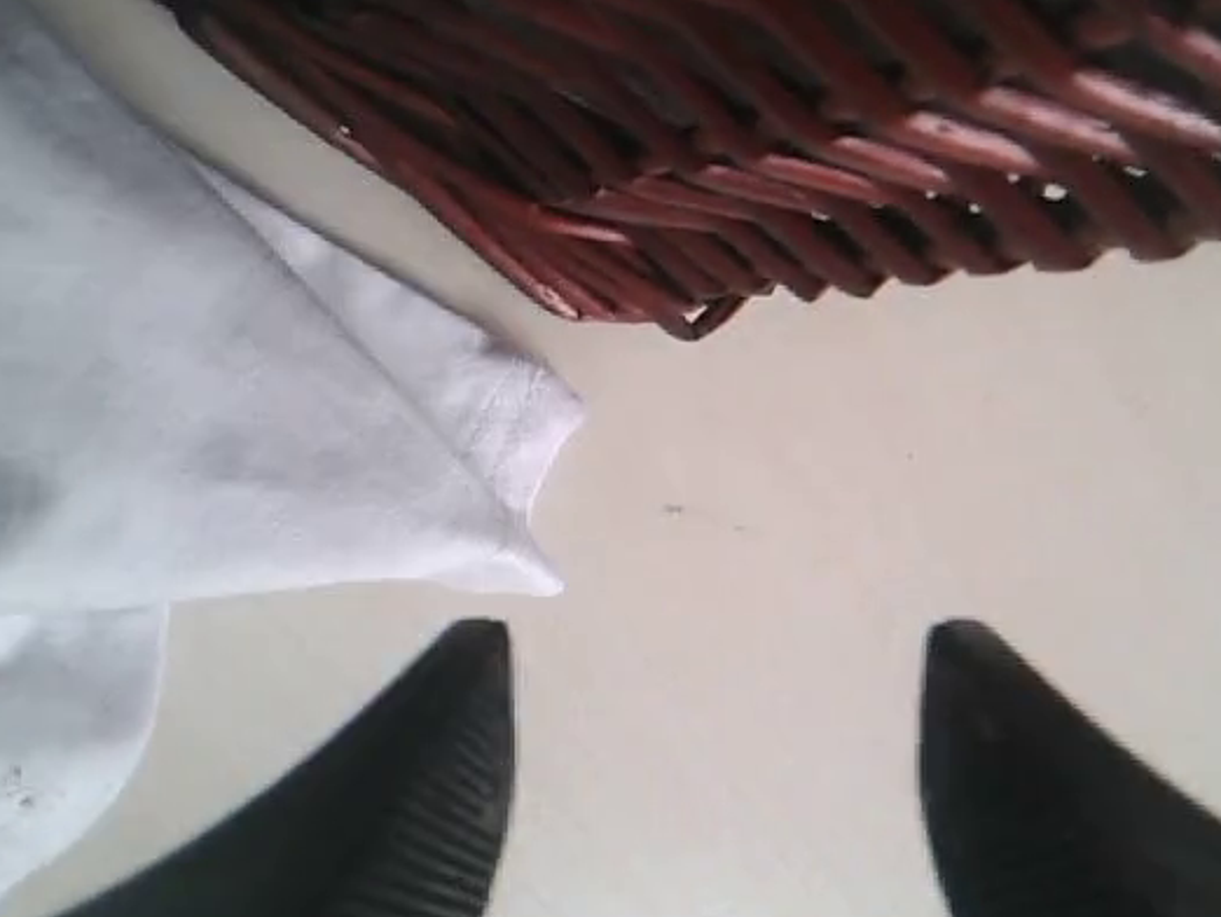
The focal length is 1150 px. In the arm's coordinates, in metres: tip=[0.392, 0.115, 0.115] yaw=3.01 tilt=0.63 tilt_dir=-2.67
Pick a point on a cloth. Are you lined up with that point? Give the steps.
Cloth: at (221, 410)
Going straight down, the gripper lands at: (360, 525)
Gap right in the image ≈ -0.026 m
Gap up in the image ≈ 0.024 m
Image right, in the arm's axes = (cos(yaw), sin(yaw)) = (cos(3.01), sin(3.01)) = (-0.991, 0.131)
Image up, in the arm's axes = (-sin(yaw), cos(yaw)) = (-0.131, -0.991)
Move = gap right × image right + gap up × image up = -0.026 × (-0.991, 0.131) + 0.024 × (-0.131, -0.991) = (0.023, -0.027) m
Goal = tip + move = (0.392, 0.115) + (0.023, -0.027) = (0.415, 0.088) m
Distance to move = √(0.023² + (-0.027)²) = 0.035 m
Lined up (within 0.02 m)? 0.035 ≥ 0.02, so no
